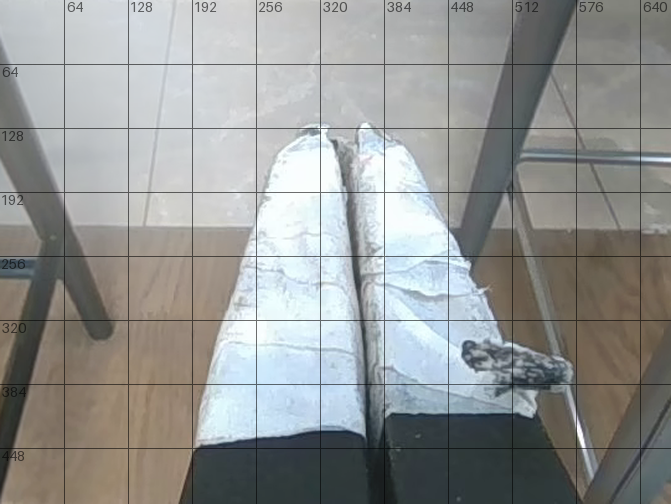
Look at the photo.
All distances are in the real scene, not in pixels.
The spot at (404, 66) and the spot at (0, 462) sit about 0.9 meters from each other.
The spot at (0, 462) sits 0.6 meters from the camera.
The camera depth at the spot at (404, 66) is 1.2 meters.
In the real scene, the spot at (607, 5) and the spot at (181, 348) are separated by 1.0 meters, point to point.
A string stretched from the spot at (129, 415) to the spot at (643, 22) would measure 1.1 meters.
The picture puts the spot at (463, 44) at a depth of 1.3 meters.
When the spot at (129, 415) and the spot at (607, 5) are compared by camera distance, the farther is the spot at (607, 5).
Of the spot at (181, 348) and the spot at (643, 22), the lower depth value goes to the spot at (181, 348).
